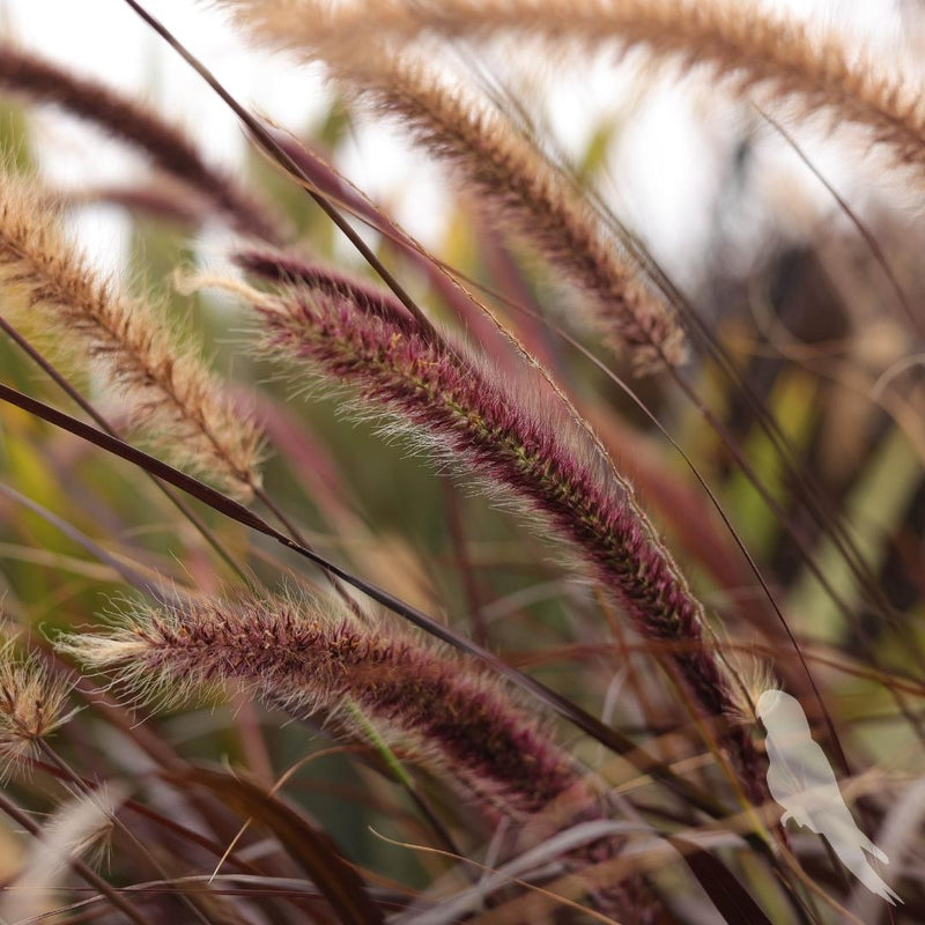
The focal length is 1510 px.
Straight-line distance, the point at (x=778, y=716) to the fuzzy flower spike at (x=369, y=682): 5in.
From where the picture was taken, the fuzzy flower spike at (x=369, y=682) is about 16in away.
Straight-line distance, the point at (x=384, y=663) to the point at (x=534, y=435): 3in.
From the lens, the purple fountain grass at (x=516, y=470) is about 15in away.
